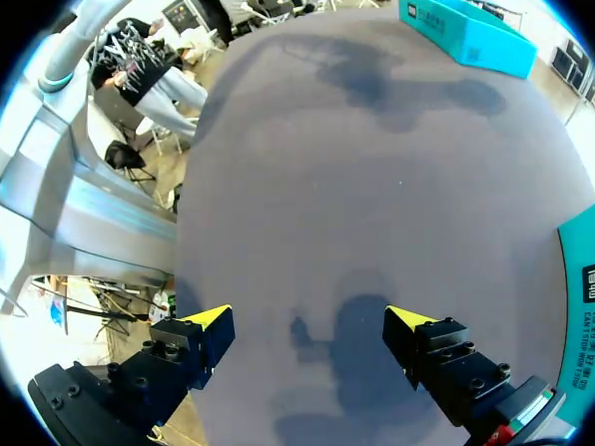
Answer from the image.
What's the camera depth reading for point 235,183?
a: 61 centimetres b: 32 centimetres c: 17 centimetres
b

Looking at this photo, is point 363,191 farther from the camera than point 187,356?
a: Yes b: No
a

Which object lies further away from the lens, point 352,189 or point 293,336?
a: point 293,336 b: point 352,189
b

